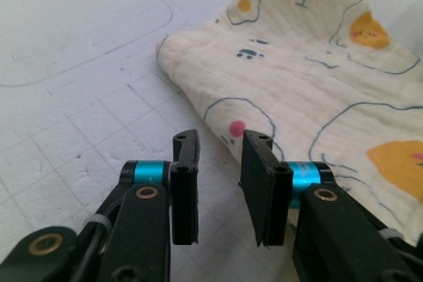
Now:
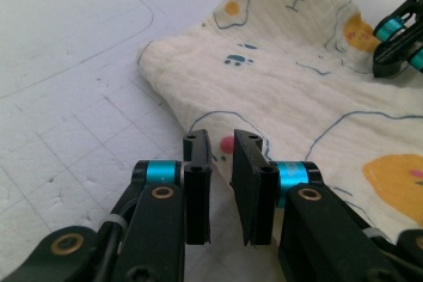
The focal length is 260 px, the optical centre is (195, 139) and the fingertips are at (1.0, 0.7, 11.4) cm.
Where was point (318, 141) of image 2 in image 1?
[325, 128]
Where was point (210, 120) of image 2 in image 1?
[222, 106]
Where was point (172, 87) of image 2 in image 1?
[188, 78]
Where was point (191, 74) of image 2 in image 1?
[205, 65]
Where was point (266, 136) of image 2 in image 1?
[274, 121]
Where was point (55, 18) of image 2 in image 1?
[82, 13]
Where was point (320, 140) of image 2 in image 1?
[328, 127]
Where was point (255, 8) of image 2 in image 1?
[266, 6]
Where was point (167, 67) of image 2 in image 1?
[183, 59]
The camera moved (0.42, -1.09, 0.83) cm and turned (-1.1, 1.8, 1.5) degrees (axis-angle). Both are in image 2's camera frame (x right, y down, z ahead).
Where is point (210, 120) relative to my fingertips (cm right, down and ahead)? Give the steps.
In image 1: (222, 106)
Lens distortion: small
Corrected for the turn = (222, 106) rotated by (1.1, -1.8, -1.5) degrees = (213, 100)
Parallax in y = 100 - 120 = -20 px
Pixels from centre = 100 - 139 = -39 px
Depth = (focal length * move down - pixels from centre * move ahead) / parallax = (260 * (-1.09) - (-39) * 0.83) / (-20) = (-283.4 - (-32.37)) / (-20) = -251.03 / (-20) = 12.6 cm
Right of the camera = (x - centre x) * depth / focal length = (210 - 195) * 12.6 / 260 = 0.7 cm
Down from the camera = (y - centre y) * depth / focal length = (120 - 139) * 12.6 / 260 = -0.9 cm
Offset = (right, down, depth) - fingertips = (0.7, -0.9, 12.6) - (1.0, 0.7, 11.4) = (-0.3, -1.6, 1.2) cm
Between the fingers? no
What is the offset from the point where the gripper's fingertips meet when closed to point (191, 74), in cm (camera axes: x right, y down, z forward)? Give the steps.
In image 1: (205, 65)
Lens distortion: small
Corrected for the turn = (205, 65) rotated by (1.1, -1.8, -1.5) degrees = (195, 59)
Parallax in y = 59 - 74 = -15 px
Pixels from centre = 59 - 139 = -80 px
Depth = (focal length * move down - pixels from centre * move ahead) / parallax = (260 * (-1.09) - (-80) * 0.83) / (-15) = (-283.4 - (-66.4)) / (-15) = -217 / (-15) = 14.5 cm
Right of the camera = (x - centre x) * depth / focal length = (191 - 195) * 14.5 / 260 = -0.2 cm
Down from the camera = (y - centre y) * depth / focal length = (74 - 139) * 14.5 / 260 = -3.6 cm
Offset = (right, down, depth) - fingertips = (-0.2, -3.6, 14.5) - (1.0, 0.7, 11.4) = (-1.2, -4.3, 3.1) cm
Between the fingers? no
